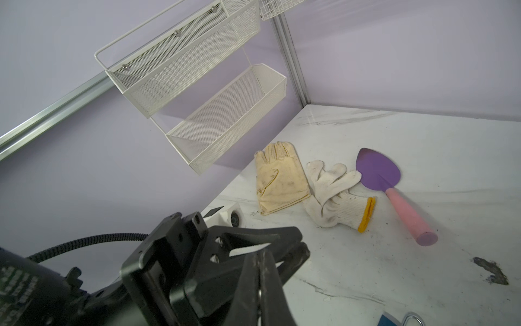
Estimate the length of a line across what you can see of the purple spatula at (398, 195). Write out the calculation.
Actual span ≈ 20.0 cm
Edges: (358, 152), (437, 237)
Apparent span = √((437 − 358)² + (237 − 152)²) = 116 px
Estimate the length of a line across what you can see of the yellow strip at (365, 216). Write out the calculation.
Actual span ≈ 6.7 cm
Edges: (361, 232), (372, 197)
Apparent span = √((372 − 361)² + (232 − 197)²) = 37 px
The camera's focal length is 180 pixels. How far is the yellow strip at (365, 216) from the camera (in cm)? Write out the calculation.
Distance = focal length × actual span ÷ apparent span = 180 × 6.7 ÷ 37 = 32.6 cm
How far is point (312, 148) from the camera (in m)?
0.531
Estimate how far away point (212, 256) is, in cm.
12.9
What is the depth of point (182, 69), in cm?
36.0
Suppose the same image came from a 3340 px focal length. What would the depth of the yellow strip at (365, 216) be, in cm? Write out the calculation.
Distance = focal length × actual span ÷ apparent span = 3340 × 6.7 ÷ 37 = 604.8 cm
